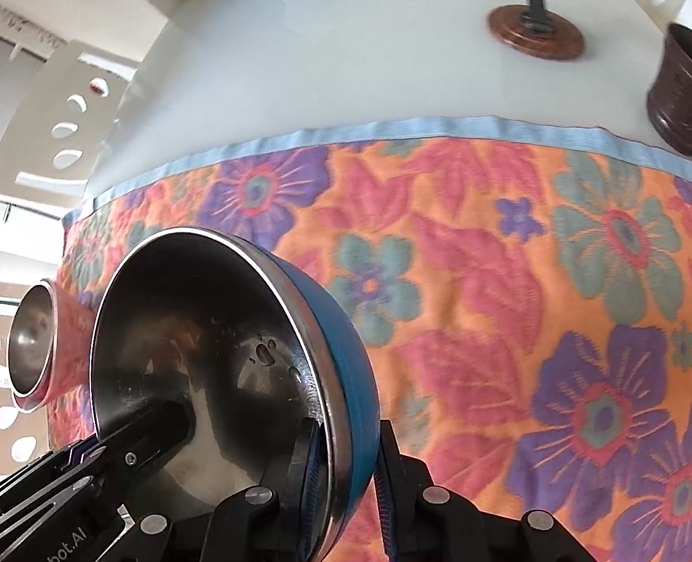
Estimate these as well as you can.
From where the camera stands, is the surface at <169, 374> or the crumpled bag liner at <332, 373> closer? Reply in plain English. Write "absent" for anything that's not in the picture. absent
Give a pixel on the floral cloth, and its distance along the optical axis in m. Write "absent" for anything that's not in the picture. <531, 338>, 0.162 m
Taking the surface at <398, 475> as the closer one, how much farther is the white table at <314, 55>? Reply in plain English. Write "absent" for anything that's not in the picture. The white table at <314, 55> is farther by 0.206 m.
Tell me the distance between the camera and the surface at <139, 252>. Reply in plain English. That's 0.108 m.
